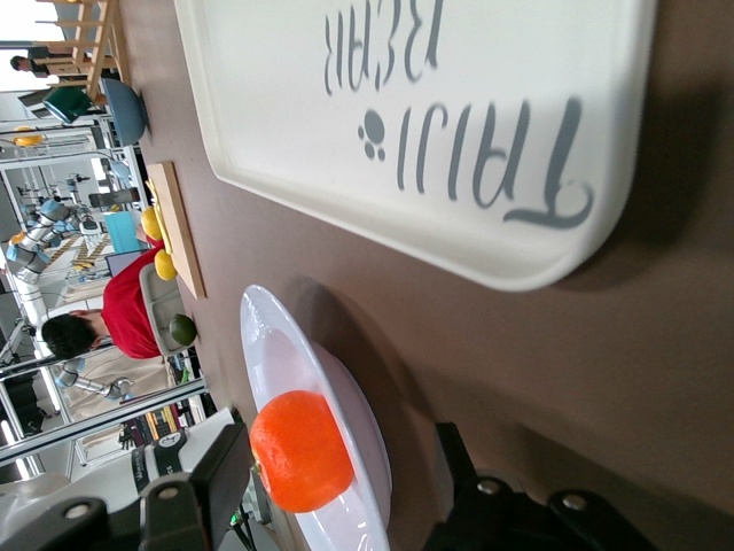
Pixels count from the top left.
At which pixel can you see the orange, and how far away, in cm?

(299,451), 25 cm

